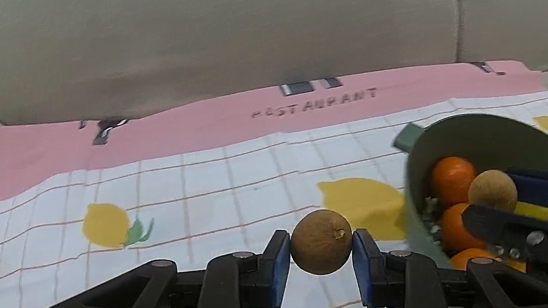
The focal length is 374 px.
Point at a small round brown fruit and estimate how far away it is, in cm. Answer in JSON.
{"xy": [322, 241], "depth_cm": 14.3}
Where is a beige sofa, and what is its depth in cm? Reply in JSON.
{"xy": [223, 6], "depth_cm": 46.2}
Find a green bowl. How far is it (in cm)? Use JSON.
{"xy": [499, 136], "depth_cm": 32.3}
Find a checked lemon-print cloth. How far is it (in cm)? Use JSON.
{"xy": [203, 196], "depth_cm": 33.8}
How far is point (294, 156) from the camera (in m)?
0.39
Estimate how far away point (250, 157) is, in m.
0.38
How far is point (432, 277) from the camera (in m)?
0.09
